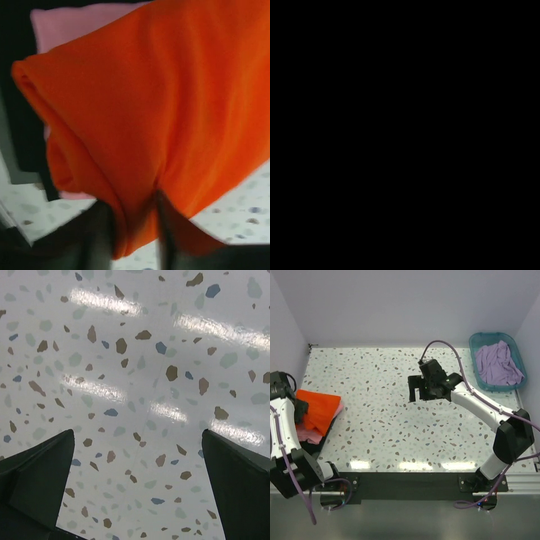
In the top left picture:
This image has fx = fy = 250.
Lateral offset, tool tip to the pink t-shirt seen at (x=73, y=22) (centimeters)?
It comes to 5.2 centimetres left.
Lateral offset, tool tip to the orange t-shirt seen at (x=182, y=107) (centimeters)?
It comes to 3.1 centimetres right.
Report the distance the orange t-shirt seen at (x=182, y=107) lies ahead of the fingertips along the gripper's heading. (in centimeters)
4.9 centimetres in the pointing direction.
What is the distance between the camera and the pink t-shirt seen at (x=73, y=22) (centimeters)?
About 19.6 centimetres from the camera.
